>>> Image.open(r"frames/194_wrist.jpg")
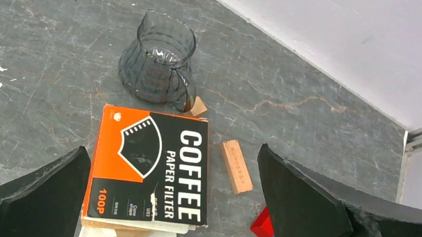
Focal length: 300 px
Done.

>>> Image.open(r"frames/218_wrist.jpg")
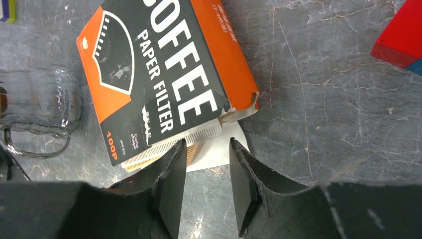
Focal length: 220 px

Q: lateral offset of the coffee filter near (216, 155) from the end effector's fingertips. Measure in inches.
0.3 in to the right
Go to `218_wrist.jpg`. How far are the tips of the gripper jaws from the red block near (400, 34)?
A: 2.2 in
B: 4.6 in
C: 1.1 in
B: 4.6 in
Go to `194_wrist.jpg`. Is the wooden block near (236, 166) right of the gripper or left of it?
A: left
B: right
B: right
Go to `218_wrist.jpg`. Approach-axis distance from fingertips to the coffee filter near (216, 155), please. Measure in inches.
0.6 in
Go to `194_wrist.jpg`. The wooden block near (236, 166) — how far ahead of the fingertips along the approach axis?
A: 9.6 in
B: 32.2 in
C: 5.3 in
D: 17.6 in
C: 5.3 in
